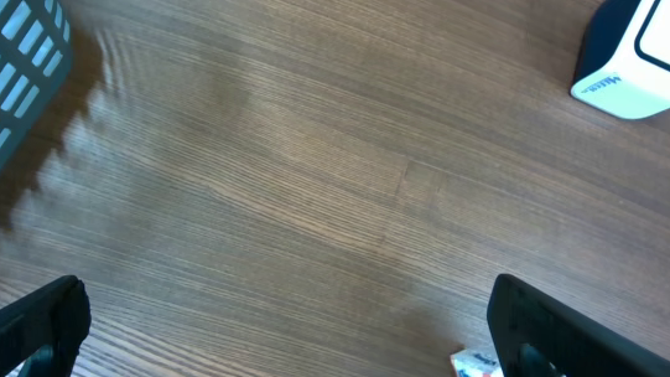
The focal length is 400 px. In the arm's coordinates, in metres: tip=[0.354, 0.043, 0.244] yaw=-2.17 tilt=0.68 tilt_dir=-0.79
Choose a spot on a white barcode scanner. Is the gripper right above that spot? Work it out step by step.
White barcode scanner: pixel (630, 62)
Where the gripper would land: (240, 254)
Error right in the image ≈ 0.352 m
Error up in the image ≈ 0.176 m
Image right, in the arm's axes = (cos(yaw), sin(yaw)) = (cos(-2.17), sin(-2.17)) = (-0.564, -0.826)
Image up, in the arm's axes = (-sin(yaw), cos(yaw)) = (0.826, -0.564)
Move = error right * image right + error up * image up = 0.352 * (-0.564, -0.826) + 0.176 * (0.826, -0.564) = (-0.053, -0.390) m
Target = tip + move = (0.354, 0.043) + (-0.053, -0.390) = (0.301, -0.347) m
Distance to move = sqrt((-0.053)^2 + (-0.390)^2) = 0.394 m
Lined up (within 0.02 m)? 0.394 >= 0.02, so no
